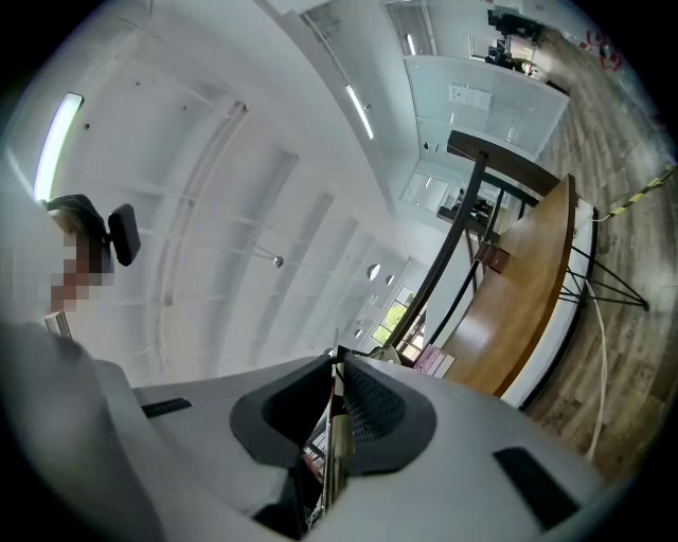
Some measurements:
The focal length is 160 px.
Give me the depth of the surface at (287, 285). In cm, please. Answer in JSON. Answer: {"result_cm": 370.7}
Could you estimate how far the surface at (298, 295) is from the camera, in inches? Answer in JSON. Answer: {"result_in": 162.9}
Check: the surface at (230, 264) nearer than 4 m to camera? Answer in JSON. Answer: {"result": true}
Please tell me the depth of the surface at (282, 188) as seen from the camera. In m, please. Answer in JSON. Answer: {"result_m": 2.550}
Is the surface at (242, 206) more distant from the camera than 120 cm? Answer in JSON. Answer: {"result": true}
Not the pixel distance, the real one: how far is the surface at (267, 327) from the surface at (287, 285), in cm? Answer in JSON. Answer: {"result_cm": 125.6}
